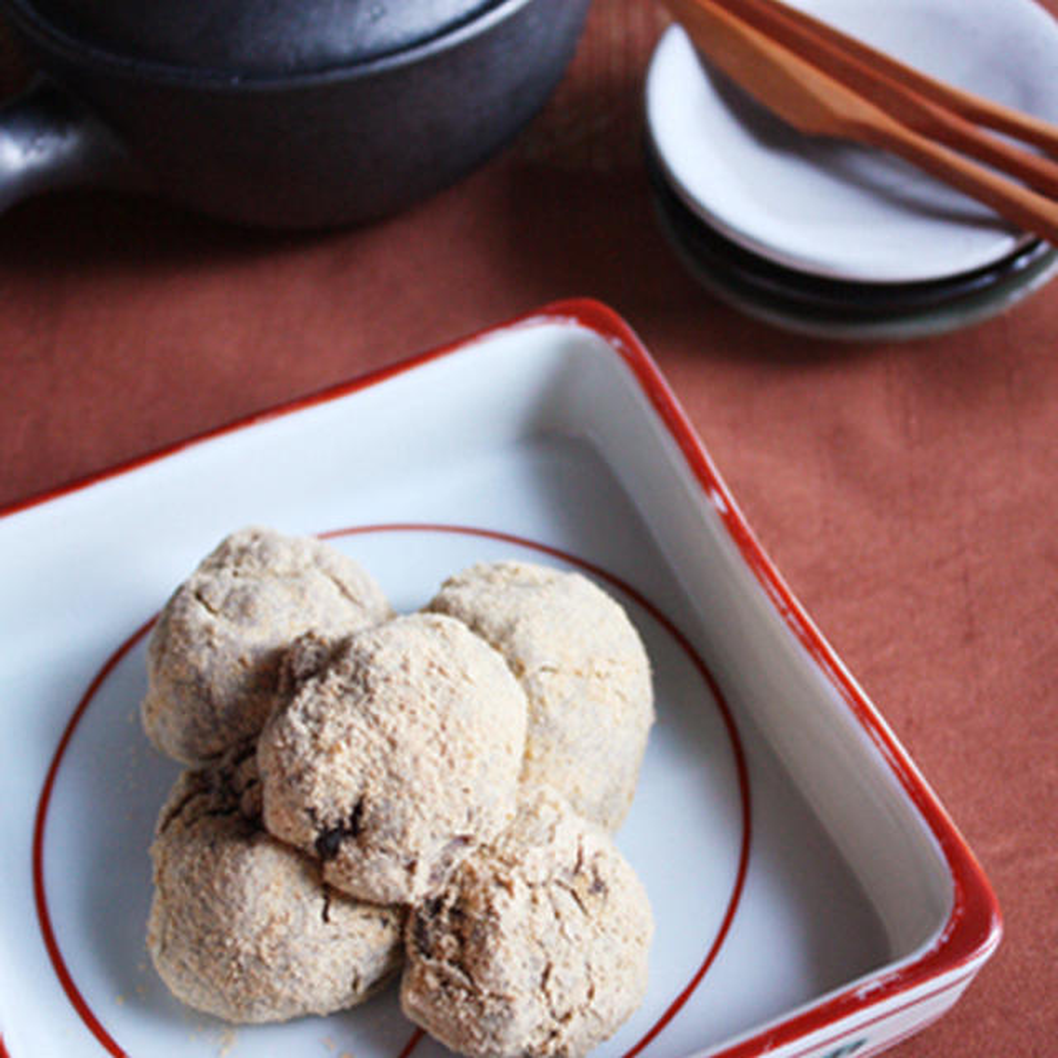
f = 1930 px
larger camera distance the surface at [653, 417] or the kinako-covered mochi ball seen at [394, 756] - the surface at [653, 417]
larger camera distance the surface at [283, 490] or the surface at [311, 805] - the surface at [283, 490]
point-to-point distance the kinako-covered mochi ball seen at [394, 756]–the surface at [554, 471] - 11.3 cm
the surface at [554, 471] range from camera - 41.8 cm
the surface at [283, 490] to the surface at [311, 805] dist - 10.2 cm
